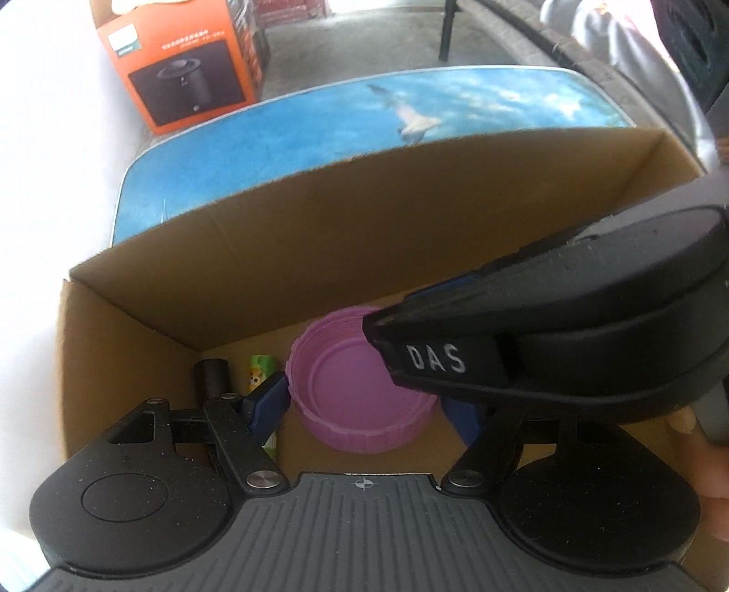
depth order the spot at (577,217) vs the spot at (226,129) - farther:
the spot at (226,129)
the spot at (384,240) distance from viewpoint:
14.2 cm
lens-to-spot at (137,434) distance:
7.1 cm
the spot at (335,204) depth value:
11.4 cm
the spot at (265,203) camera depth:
10.4 cm
